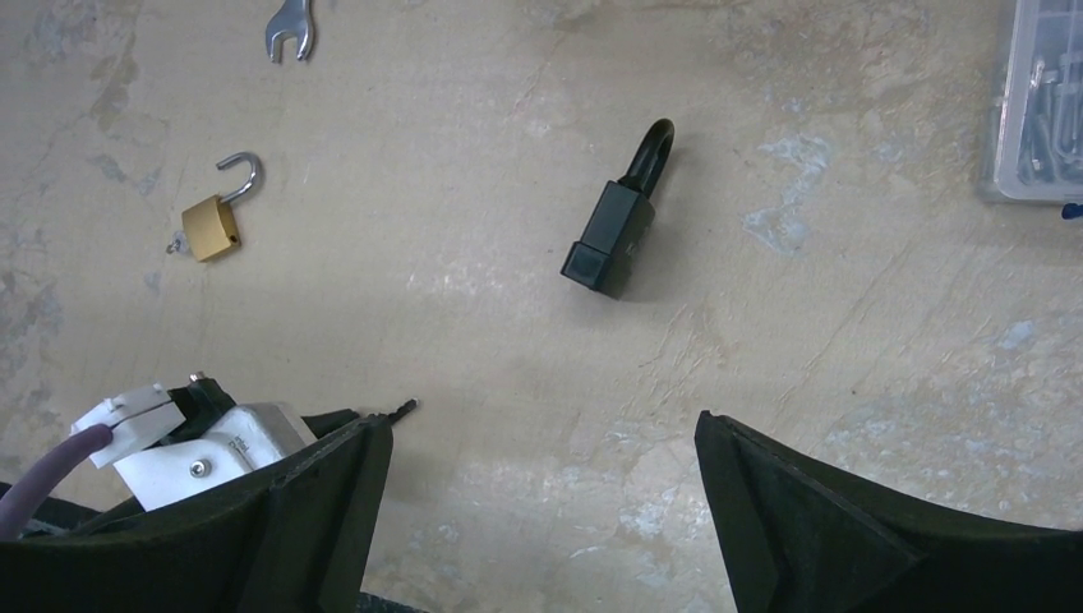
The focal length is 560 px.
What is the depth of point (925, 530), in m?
0.063
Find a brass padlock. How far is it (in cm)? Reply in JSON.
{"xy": [208, 222], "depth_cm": 36.3}
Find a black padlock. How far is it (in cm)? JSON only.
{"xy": [603, 252], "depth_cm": 24.2}
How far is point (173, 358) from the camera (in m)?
0.391
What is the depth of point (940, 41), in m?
0.250
